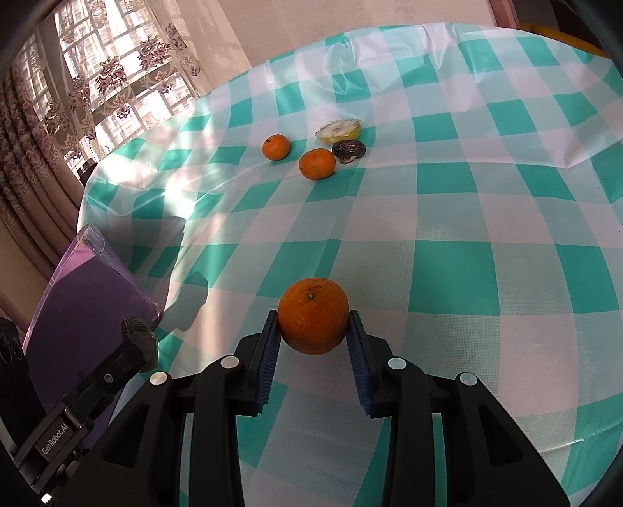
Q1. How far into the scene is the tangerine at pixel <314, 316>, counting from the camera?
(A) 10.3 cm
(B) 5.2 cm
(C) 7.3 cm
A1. (A) 10.3 cm

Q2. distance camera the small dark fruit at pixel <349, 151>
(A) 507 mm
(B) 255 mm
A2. (B) 255 mm

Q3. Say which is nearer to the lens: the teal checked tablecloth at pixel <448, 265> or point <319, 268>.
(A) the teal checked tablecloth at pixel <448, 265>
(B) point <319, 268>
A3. (A) the teal checked tablecloth at pixel <448, 265>

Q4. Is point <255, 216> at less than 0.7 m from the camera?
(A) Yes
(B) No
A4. (A) Yes

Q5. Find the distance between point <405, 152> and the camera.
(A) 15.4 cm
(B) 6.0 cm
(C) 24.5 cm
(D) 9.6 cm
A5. (C) 24.5 cm

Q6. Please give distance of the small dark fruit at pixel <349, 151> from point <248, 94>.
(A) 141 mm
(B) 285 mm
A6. (B) 285 mm

